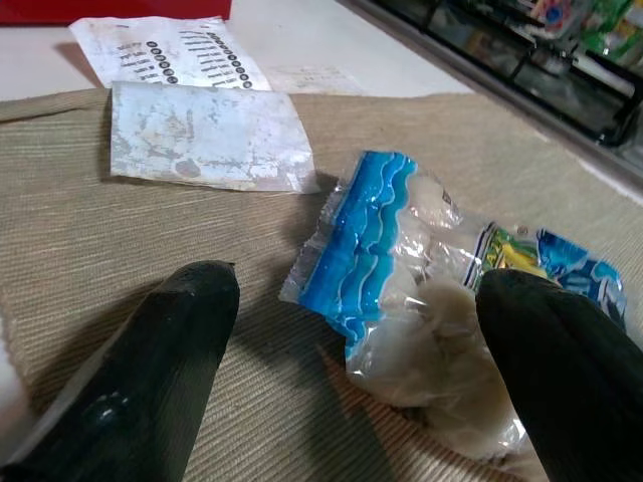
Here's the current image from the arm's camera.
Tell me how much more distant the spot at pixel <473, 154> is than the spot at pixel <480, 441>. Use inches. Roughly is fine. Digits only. 5
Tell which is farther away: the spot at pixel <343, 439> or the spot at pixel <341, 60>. spot at pixel <341, 60>
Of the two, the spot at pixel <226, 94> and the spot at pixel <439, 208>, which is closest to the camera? spot at pixel <439, 208>
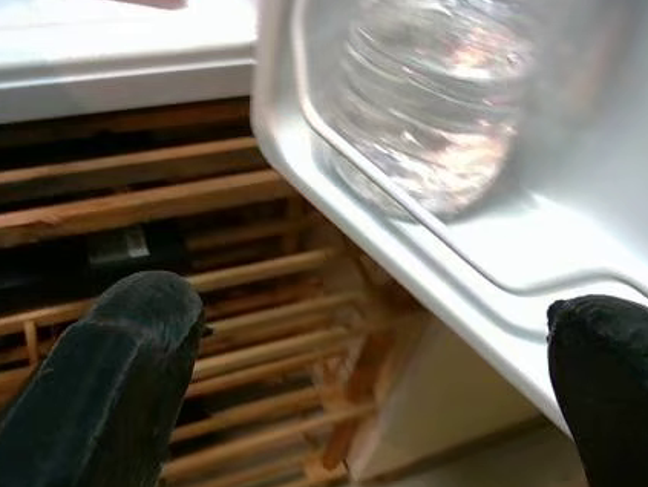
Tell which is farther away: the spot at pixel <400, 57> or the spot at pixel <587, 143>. spot at pixel <587, 143>
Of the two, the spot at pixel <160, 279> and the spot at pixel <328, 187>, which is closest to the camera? spot at pixel <160, 279>
